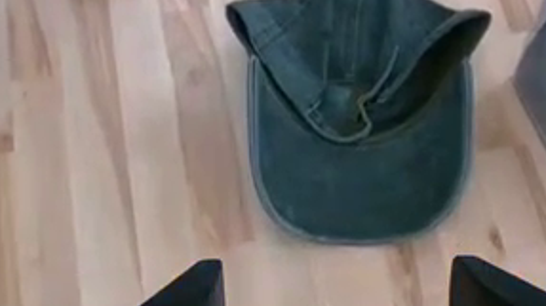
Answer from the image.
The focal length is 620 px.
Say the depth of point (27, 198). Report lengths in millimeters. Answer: 488
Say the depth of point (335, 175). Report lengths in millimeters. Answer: 460
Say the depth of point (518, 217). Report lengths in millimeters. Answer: 452
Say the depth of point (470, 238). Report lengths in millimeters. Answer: 449
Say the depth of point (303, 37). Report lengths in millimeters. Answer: 503
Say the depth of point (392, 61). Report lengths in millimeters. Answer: 469
